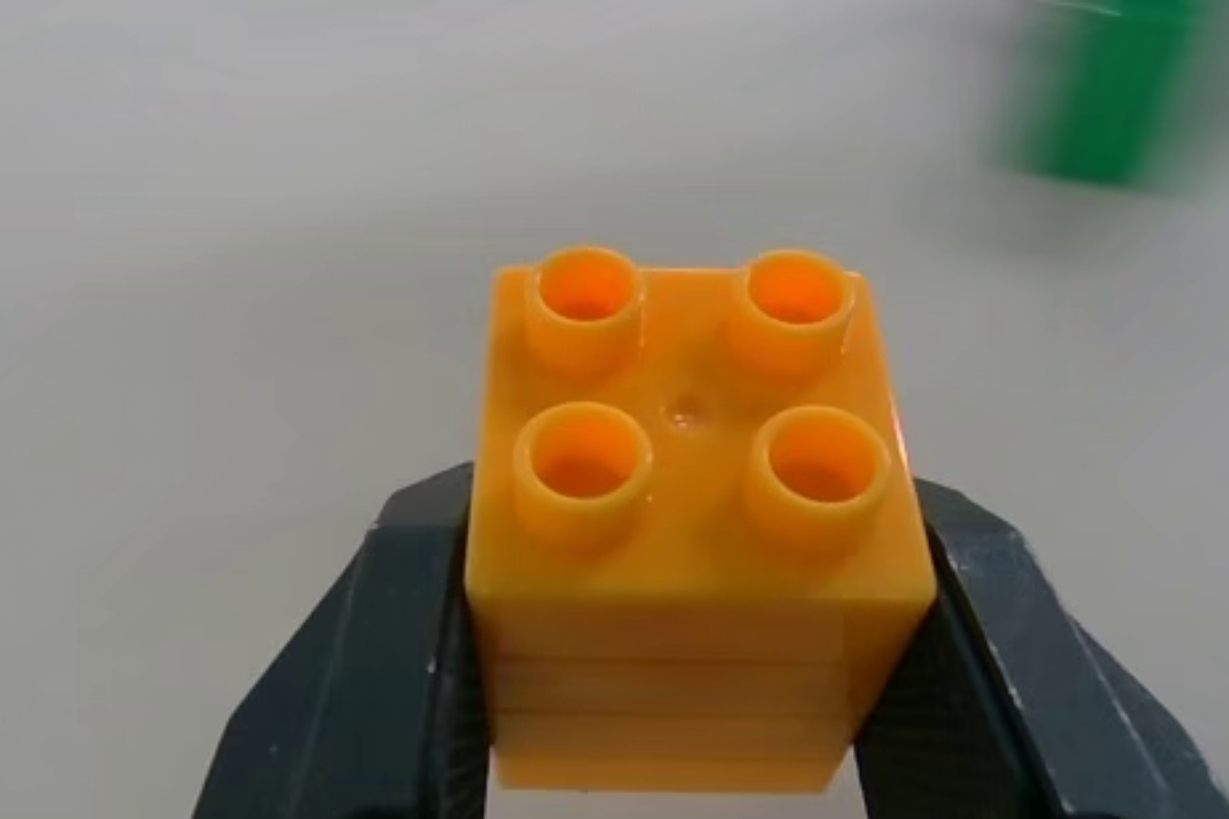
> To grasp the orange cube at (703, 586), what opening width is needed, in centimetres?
3.3 centimetres
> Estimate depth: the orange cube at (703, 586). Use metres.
0.073 metres
